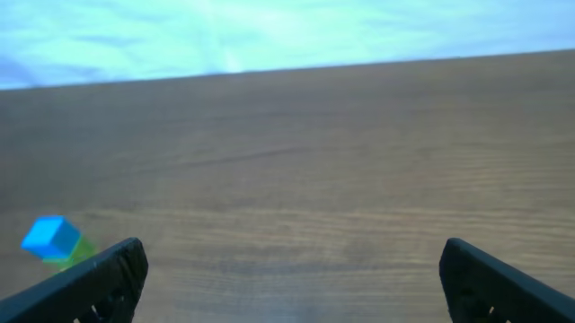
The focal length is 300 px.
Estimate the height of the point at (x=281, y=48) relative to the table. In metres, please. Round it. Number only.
0.05

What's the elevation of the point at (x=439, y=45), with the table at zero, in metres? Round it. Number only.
0.03

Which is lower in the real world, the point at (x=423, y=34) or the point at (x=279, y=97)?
point at (x=279, y=97)

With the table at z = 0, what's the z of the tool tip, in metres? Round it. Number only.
0.24

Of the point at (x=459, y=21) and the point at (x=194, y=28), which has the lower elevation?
point at (x=459, y=21)

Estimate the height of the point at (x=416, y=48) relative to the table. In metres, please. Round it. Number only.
0.03

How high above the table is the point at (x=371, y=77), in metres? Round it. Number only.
0.00

